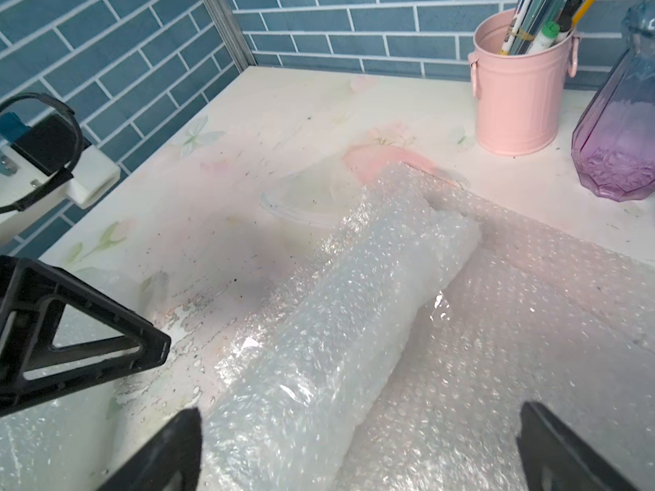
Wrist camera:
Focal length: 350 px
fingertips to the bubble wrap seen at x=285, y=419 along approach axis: 8.0 centimeters.
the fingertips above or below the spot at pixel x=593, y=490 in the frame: Above.
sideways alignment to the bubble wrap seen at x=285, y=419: Left 4.1 centimeters.
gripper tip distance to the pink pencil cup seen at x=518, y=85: 34.8 centimeters.
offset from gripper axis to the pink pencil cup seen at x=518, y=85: Right 16.3 centimeters, then up 4.3 centimeters.
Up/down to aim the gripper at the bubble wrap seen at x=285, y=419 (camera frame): Down.
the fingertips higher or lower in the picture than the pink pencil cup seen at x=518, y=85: Lower.
